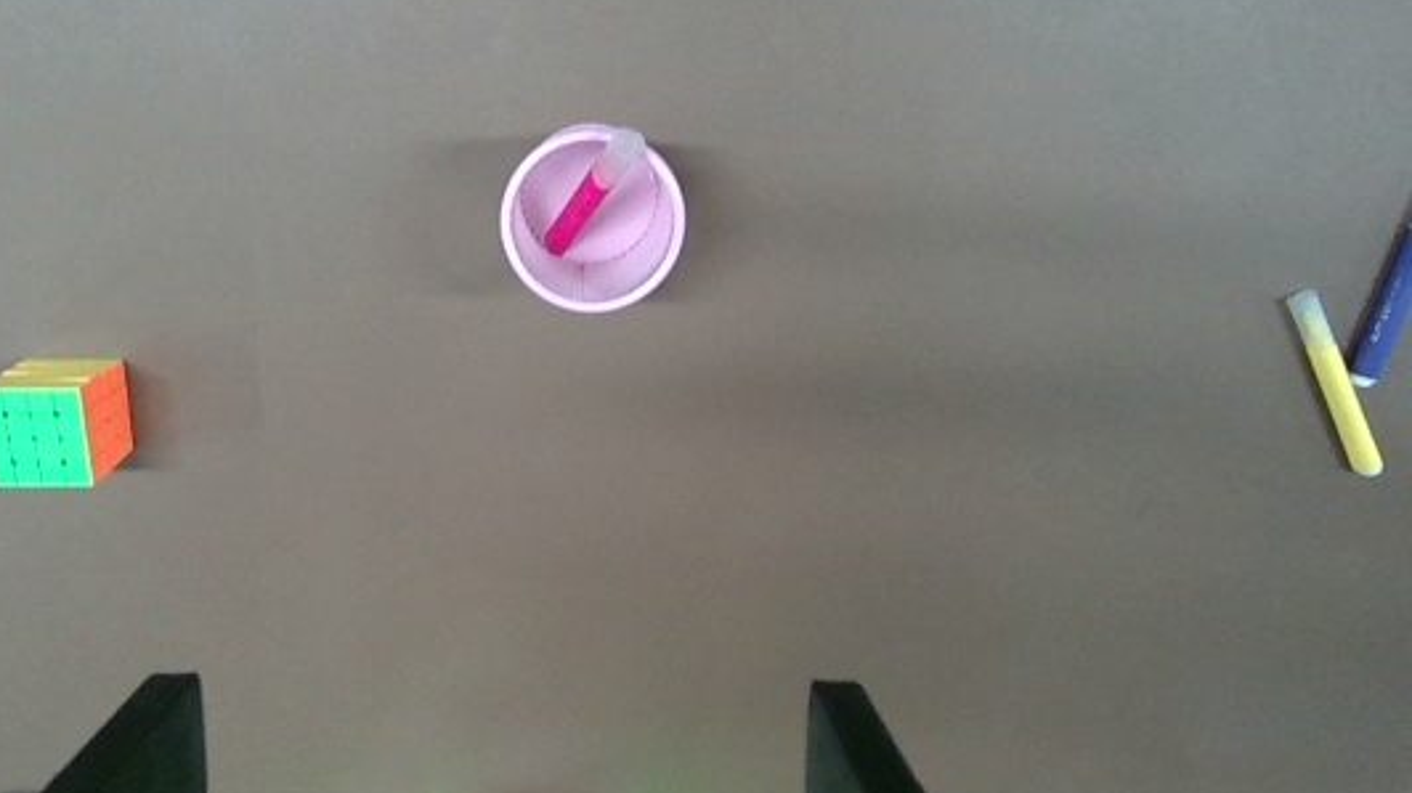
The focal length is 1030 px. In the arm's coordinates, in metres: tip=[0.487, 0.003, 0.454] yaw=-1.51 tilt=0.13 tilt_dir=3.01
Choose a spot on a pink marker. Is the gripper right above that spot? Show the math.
Pink marker: pixel (625, 147)
Where the gripper would land: (570, 297)
Offset right in the image ≈ 0.030 m
Offset up in the image ≈ 0.088 m
Image right, in the arm's axes = (cos(yaw), sin(yaw)) = (cos(-1.51), sin(-1.51)) = (0.061, -0.998)
Image up, in the arm's axes = (-sin(yaw), cos(yaw)) = (0.998, 0.061)
Move = offset right * image right + offset up * image up = 0.030 * (0.061, -0.998) + 0.088 * (0.998, 0.061) = (0.090, -0.025) m
Goal = tip + move = (0.487, 0.003) + (0.090, -0.025) = (0.577, -0.022) m
Length of the move = sqrt(0.090^2 + (-0.025)^2) = 0.093 m
Lined up (within 0.02 m)? 0.093 >= 0.02, so no
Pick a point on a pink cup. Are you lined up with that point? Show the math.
Pink cup: pixel (595, 277)
Where the gripper would land: (570, 297)
Offset right in the image ≈ 0.015 m
Offset up in the image ≈ 0.018 m
Image right, in the arm's axes = (cos(yaw), sin(yaw)) = (cos(-1.51), sin(-1.51)) = (0.061, -0.998)
Image up, in the arm's axes = (-sin(yaw), cos(yaw)) = (0.998, 0.061)
Move = offset right * image right + offset up * image up = 0.015 * (0.061, -0.998) + 0.018 * (0.998, 0.061) = (0.019, -0.014) m
Goal = tip + move = (0.487, 0.003) + (0.019, -0.014) = (0.506, -0.011) m
Length of the move = sqrt(0.019^2 + (-0.014)^2) = 0.024 m
Lined up (within 0.02 m)? 0.024 >= 0.02, so no
